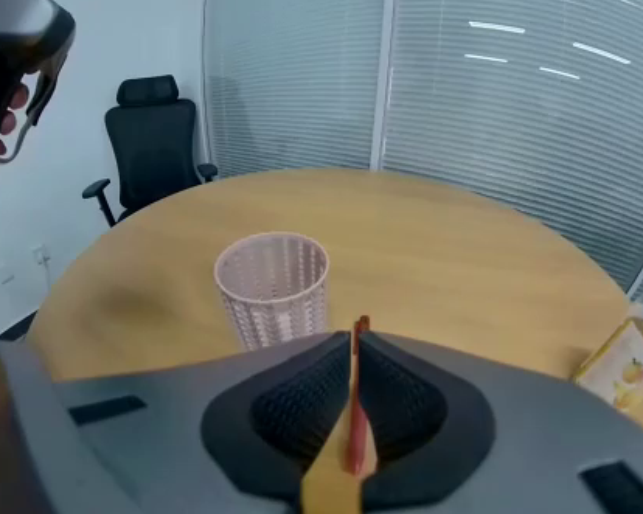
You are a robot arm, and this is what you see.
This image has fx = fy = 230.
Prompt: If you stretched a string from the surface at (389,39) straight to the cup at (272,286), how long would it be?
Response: 83.6 centimetres

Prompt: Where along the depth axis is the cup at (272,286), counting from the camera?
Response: 23.6 centimetres

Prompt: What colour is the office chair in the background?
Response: The office chair is black.

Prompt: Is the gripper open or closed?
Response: The gripper is closed around an object.

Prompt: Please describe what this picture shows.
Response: The picture shows a gripper holding a slim red object above a rounded wooden table with a pale perforated basket on it, in an office with a chair and blinds in the background.

